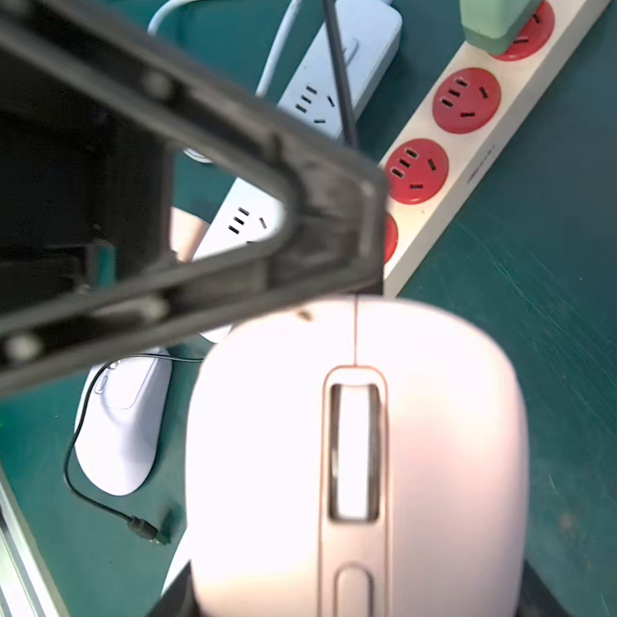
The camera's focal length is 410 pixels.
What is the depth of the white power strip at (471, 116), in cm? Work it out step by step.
Real span ≈ 5.0 cm
Edges: (432, 88), (507, 142)
Apparent span = √((507 - 432)² + (142 - 88)²) = 92 px
Depth = focal length · real span / apparent span = 410 · 5.0 / 92 = 22.3 cm
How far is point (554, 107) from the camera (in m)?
0.241
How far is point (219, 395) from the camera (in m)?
0.069
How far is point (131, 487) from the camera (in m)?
0.293
